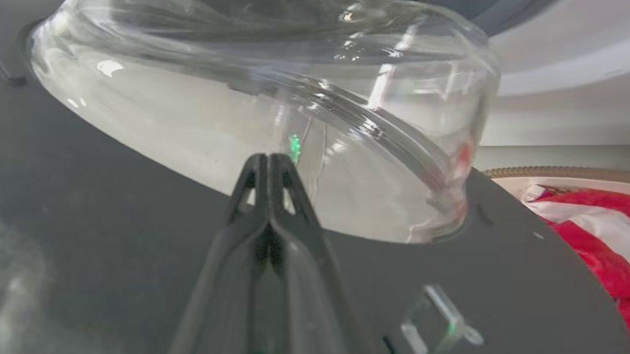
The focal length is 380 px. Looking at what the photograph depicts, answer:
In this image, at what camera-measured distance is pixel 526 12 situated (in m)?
0.280

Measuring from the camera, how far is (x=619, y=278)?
0.413m

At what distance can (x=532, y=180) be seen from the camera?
1.536 feet

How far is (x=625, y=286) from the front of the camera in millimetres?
411

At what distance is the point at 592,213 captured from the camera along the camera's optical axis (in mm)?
434

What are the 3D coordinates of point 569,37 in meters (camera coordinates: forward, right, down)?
(0.300, 0.190, -0.105)

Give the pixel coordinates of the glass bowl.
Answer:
[265,93]

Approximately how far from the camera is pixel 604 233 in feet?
1.396

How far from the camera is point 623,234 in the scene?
16.36 inches

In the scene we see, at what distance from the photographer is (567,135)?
1.551 ft

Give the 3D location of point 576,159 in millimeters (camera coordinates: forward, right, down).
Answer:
(491, 308, -22)
